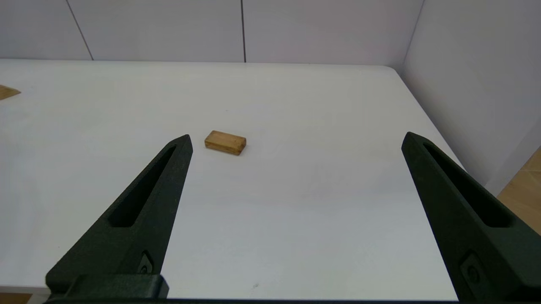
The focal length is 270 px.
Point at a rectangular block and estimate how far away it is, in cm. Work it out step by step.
Pixel: (225, 142)
Endpoints: (206, 138), (244, 147)
Span in the image = sqrt((244 - 206)**2 + (147 - 138)**2) = 39 px
True span ~ 6.0 cm
Depth = focal length * true span / span in the image = 270 * 6.0 / 39 = 41.5 cm
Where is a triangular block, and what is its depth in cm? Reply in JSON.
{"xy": [7, 91], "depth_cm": 55.3}
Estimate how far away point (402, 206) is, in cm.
32.9
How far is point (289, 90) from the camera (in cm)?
56.2
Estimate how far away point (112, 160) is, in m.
0.395
